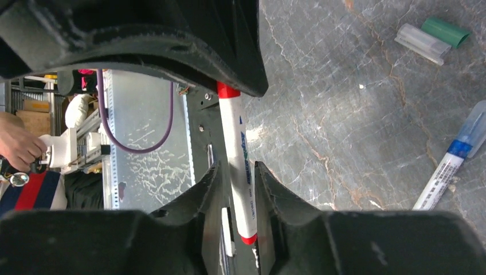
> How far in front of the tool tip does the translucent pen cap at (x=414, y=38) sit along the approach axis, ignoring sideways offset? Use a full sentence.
Along where the gripper points, the separation between its tips and the translucent pen cap at (x=414, y=38) is 110mm.
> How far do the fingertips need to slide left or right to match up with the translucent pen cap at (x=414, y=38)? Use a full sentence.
The lateral offset of the translucent pen cap at (x=414, y=38) from the gripper fingertips is 143mm to the right.
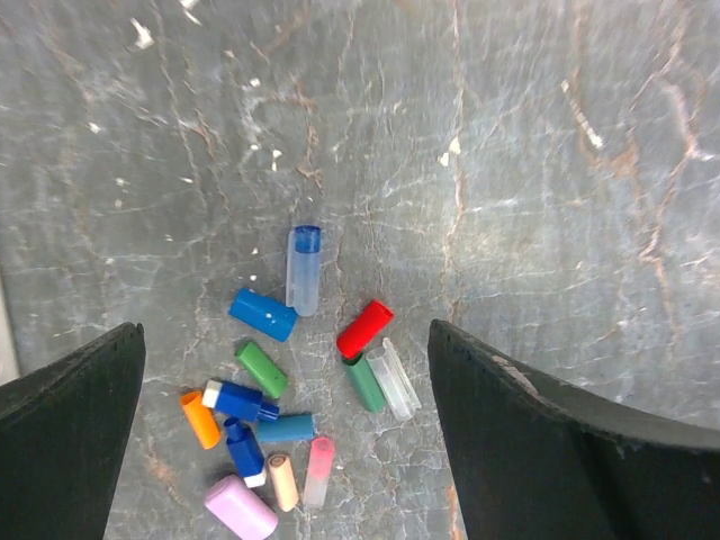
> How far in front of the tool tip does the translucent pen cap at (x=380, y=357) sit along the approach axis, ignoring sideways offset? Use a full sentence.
Along where the gripper points, the separation between its tips and the translucent pen cap at (x=380, y=357) is 39mm.
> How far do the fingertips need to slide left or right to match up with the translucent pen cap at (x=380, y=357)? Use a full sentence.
The lateral offset of the translucent pen cap at (x=380, y=357) from the gripper fingertips is 46mm to the right.
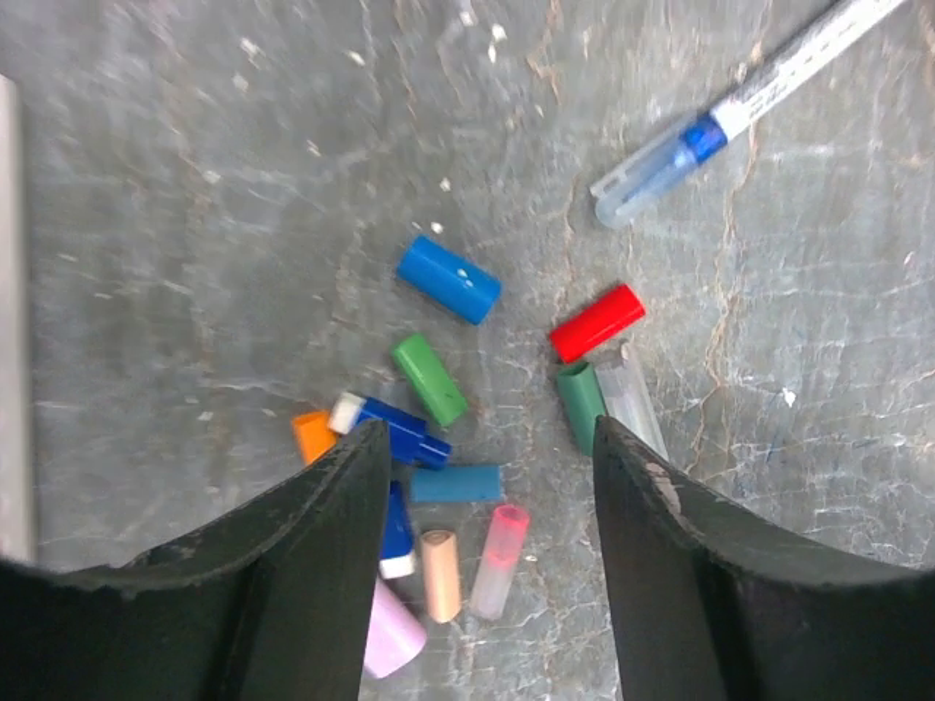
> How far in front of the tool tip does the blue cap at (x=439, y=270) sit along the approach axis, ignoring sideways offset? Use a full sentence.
Along where the gripper points, the separation between its tips and the blue cap at (x=439, y=270) is 61mm.
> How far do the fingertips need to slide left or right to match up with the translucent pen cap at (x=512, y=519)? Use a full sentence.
The lateral offset of the translucent pen cap at (x=512, y=519) from the gripper fingertips is 7mm to the right.
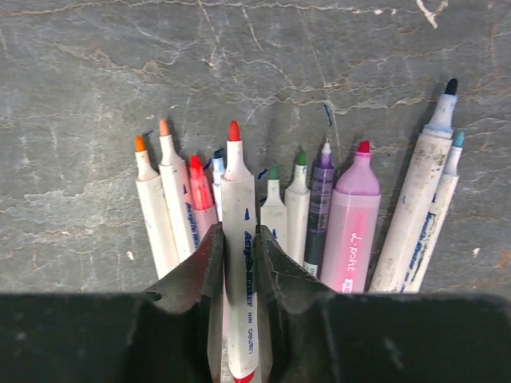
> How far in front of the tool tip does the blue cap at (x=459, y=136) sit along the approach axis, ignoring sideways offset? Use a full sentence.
Along where the gripper points, the separation between its tips and the blue cap at (x=459, y=136) is 44mm.
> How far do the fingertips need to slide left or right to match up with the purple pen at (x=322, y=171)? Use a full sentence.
The lateral offset of the purple pen at (x=322, y=171) from the gripper fingertips is 39mm to the right.
